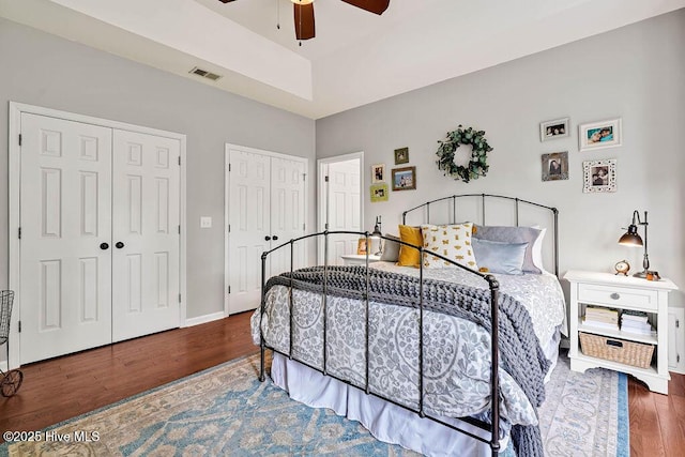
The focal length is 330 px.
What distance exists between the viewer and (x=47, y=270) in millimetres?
2650

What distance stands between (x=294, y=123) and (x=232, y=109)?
95 centimetres

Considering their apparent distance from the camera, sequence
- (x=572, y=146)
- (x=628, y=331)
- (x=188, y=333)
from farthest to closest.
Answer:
(x=188, y=333) > (x=572, y=146) > (x=628, y=331)

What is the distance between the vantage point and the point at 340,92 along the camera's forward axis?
3855 millimetres

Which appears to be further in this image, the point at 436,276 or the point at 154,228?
the point at 154,228

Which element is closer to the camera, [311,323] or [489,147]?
[311,323]

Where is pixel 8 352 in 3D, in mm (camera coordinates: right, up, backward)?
(-2520, -935, -2475)

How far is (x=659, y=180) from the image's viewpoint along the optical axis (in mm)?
2447

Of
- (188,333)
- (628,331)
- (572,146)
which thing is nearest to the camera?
(628,331)

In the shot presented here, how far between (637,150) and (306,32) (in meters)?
2.78

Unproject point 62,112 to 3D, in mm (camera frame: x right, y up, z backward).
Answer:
(-2305, 952, -2705)

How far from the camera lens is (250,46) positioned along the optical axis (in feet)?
11.1

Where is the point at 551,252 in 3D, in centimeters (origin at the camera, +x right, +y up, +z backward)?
(186, -21, -292)

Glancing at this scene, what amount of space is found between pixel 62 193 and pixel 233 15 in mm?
2173

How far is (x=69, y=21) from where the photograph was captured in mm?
2480

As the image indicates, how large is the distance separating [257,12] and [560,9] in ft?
8.16

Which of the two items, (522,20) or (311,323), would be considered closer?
(311,323)

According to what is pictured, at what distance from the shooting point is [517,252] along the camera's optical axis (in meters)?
2.55

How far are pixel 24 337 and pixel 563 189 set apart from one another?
4.56 meters

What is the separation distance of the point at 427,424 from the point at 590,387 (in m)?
1.40

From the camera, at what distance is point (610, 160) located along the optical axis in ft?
8.63

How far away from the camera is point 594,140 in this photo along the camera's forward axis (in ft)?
8.83

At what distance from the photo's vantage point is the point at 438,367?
4.58 ft
